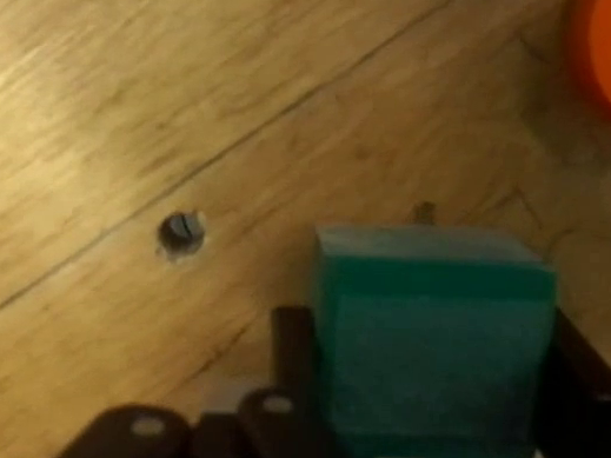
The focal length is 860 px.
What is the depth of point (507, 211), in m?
0.173
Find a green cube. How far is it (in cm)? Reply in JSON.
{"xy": [434, 298], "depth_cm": 14.5}
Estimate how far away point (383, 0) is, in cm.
16.3
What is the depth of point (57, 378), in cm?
18.1
